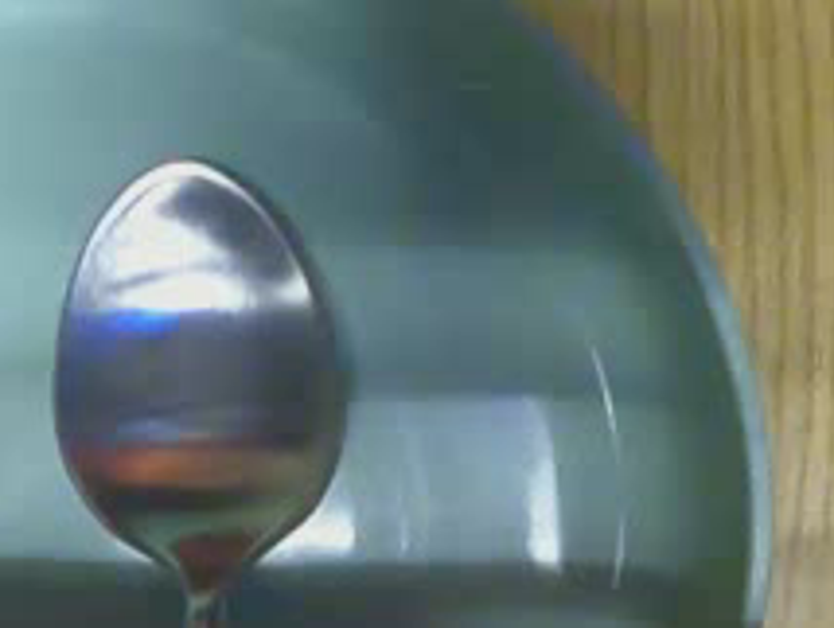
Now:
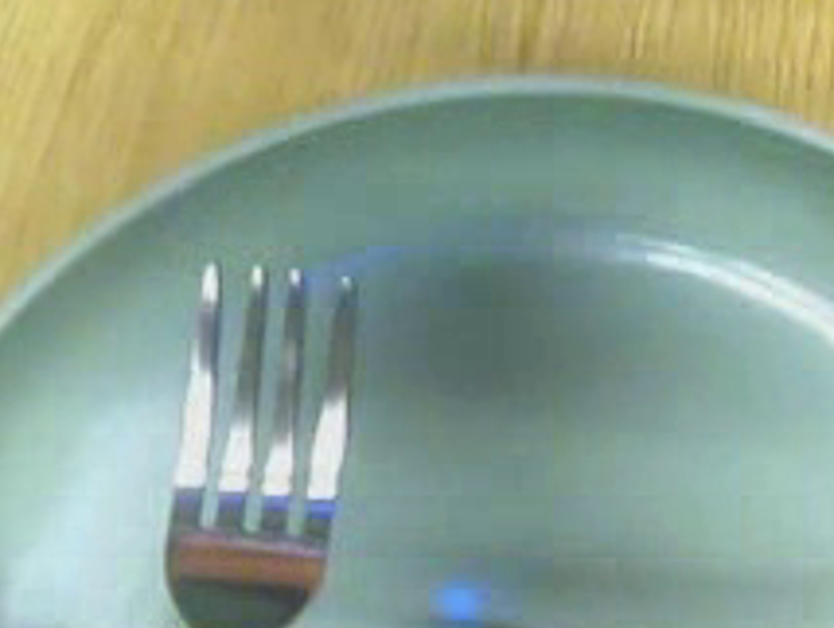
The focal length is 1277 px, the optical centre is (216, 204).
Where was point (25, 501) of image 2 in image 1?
out of view
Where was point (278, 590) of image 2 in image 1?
out of view
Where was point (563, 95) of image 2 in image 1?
out of view
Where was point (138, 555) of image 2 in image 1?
out of view
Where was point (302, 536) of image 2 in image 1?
out of view
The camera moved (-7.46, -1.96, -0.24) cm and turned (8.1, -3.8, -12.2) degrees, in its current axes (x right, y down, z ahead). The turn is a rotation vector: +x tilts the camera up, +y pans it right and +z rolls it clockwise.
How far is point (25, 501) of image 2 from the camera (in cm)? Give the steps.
Same point in image 1: out of view, so can't triangulate
Depth ≈ 18.3 cm
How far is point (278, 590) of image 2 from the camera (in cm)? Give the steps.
Same point in image 1: out of view, so can't triangulate
Depth ≈ 18.0 cm
